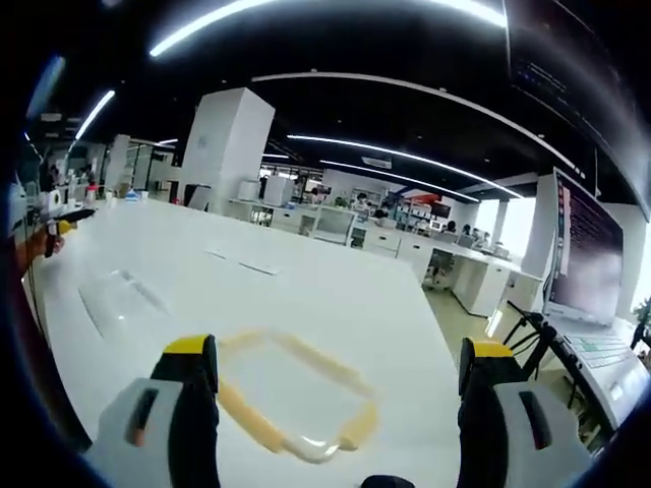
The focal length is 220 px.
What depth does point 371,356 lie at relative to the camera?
0.33 m

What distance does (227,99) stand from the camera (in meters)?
2.52

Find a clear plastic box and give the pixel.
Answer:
(117, 300)

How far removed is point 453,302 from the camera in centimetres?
292.2

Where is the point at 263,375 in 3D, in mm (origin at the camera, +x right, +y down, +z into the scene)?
(-99, 170, 237)

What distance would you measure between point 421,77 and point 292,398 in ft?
10.49

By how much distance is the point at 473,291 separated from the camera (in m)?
2.57

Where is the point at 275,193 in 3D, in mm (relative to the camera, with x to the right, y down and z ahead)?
(-845, -727, 2715)

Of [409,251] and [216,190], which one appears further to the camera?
[216,190]

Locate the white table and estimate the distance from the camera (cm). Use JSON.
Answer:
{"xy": [346, 305], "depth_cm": 50.3}

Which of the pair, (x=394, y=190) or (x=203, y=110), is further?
(x=394, y=190)

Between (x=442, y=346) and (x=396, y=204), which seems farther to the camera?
(x=396, y=204)

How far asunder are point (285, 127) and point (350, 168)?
1974mm

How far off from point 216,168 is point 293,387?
11.153 ft

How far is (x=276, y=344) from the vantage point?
311 mm

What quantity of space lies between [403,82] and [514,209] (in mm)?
4463

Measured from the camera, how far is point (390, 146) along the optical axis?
472.4 cm

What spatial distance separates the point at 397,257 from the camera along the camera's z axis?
2.48 m

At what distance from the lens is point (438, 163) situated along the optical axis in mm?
4497
